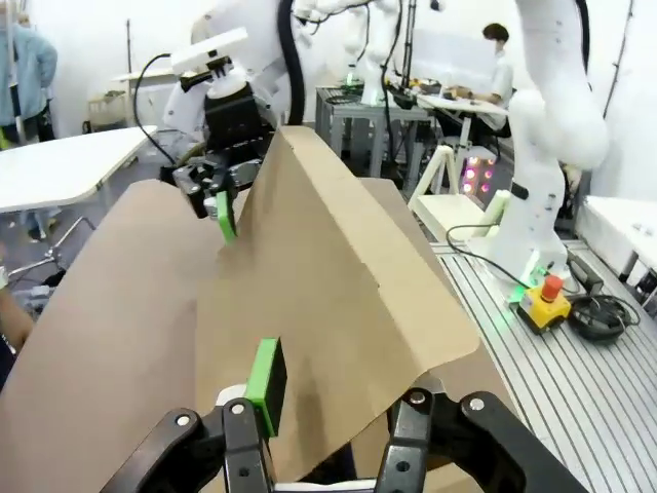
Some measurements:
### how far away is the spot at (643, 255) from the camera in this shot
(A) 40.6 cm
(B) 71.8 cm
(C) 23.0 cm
(B)

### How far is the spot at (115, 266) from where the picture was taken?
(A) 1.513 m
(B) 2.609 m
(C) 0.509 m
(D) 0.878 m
(C)

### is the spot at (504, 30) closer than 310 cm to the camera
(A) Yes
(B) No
(A)

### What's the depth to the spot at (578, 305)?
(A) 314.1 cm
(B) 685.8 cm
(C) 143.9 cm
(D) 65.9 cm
(D)

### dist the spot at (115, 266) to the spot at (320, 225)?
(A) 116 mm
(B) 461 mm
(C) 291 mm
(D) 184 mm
(B)

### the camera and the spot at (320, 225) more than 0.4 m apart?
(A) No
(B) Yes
(A)

